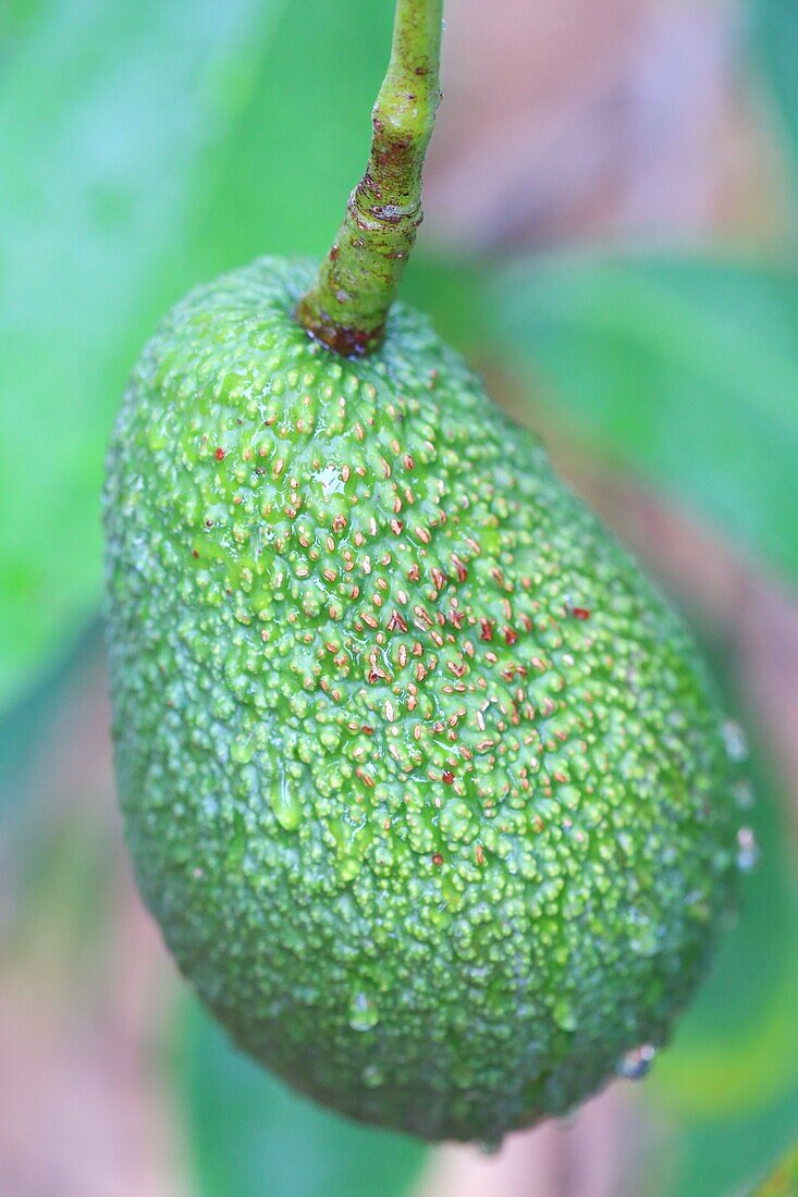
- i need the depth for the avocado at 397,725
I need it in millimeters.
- 246 millimeters
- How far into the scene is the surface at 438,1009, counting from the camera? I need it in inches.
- 9.9 inches
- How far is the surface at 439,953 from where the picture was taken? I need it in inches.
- 9.8 inches
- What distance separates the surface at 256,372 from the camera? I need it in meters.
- 0.247 meters
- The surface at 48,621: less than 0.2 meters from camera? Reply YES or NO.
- NO
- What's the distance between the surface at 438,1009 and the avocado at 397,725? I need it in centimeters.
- 3.3 centimeters
